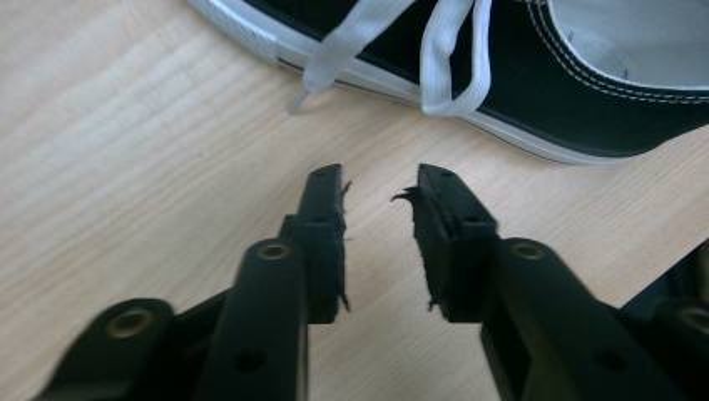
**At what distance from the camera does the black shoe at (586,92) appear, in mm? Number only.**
132

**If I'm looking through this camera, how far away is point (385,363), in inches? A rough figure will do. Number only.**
7

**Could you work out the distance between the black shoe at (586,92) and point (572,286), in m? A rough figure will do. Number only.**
0.10

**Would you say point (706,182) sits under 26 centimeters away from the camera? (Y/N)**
Y.

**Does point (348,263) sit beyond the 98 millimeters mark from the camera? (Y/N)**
Y.

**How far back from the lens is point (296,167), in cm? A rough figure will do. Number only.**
17

